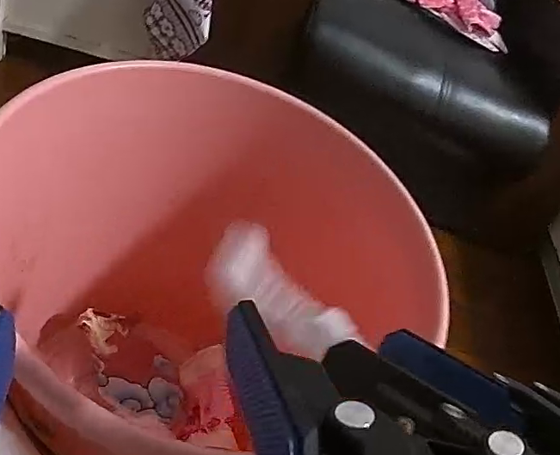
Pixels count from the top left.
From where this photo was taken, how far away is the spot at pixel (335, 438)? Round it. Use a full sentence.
The estimated depth of the spot at pixel (335, 438) from the camera is 8 cm.
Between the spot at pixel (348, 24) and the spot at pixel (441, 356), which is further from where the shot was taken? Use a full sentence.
Given the spot at pixel (441, 356) and the spot at pixel (348, 24), the farther one from the lens is the spot at pixel (348, 24).
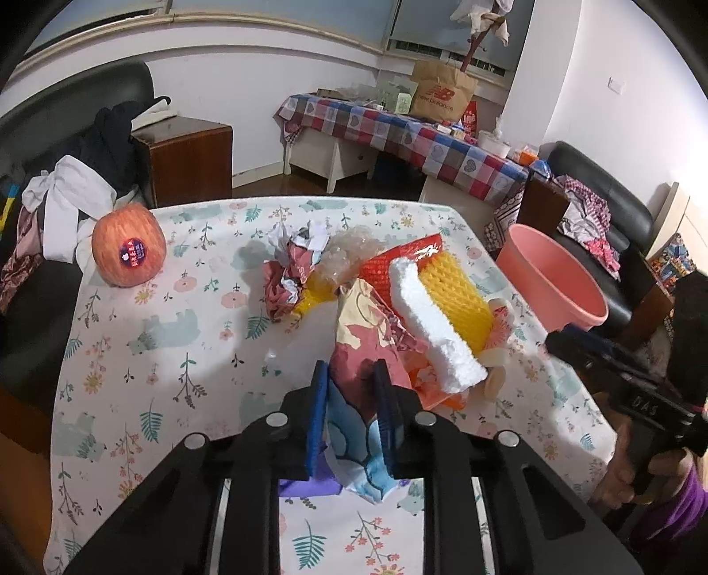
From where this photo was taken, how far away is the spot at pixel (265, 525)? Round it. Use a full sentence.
The estimated depth of the spot at pixel (265, 525) from the camera is 4 cm.
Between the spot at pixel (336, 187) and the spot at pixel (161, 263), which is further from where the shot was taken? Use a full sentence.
Given the spot at pixel (161, 263) and the spot at pixel (336, 187), the farther one from the lens is the spot at pixel (336, 187).
